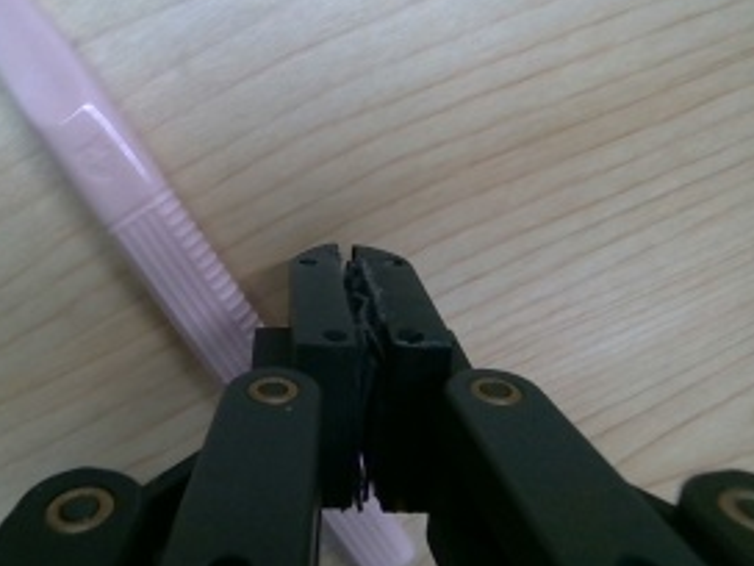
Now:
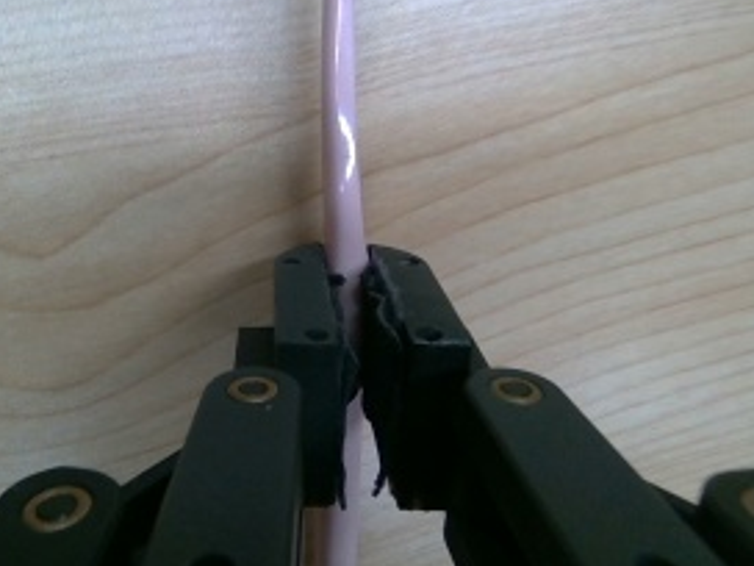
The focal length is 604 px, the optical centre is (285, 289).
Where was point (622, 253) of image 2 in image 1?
[420, 102]
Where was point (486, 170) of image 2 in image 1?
[235, 20]
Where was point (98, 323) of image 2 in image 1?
out of view
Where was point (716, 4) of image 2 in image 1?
out of view
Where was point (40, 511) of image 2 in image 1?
on the gripper
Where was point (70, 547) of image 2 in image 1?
on the gripper
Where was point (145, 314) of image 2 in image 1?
out of view
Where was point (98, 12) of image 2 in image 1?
out of view
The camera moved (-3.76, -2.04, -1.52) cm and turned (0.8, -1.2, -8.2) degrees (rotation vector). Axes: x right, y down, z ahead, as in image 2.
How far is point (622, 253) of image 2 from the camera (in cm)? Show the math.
In image 1: (420, 102)
Lens distortion: small
With the camera's turn undone = (420, 102) rotated by (-0.8, 1.2, 8.2) degrees = (458, 132)
Disparity in x = 458 - 622 = -164 px
Pixels from centre = 458 - 285 = 173 px
Depth = (focal length * move right - pixels from centre * move ahead) / disparity = (604 * (-3.76) - 173 * (-1.52)) / (-164) = (-2271.04 - (-262.96)) / (-164) = -2008.08 / (-164) = 12.2 cm
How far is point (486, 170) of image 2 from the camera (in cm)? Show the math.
In image 1: (235, 20)
Lens distortion: small
With the camera's turn undone = (235, 20) rotated by (-0.8, 1.2, 8.2) degrees = (286, 27)
Disparity in x = 286 - 486 = -200 px
Pixels from centre = 286 - 285 = 1 px
Depth = (focal length * move right - pixels from centre * move ahead) / disparity = (604 * (-3.76) - 1 * (-1.52)) / (-200) = (-2271.04 - (-1.52)) / (-200) = -2269.52 / (-200) = 11.3 cm
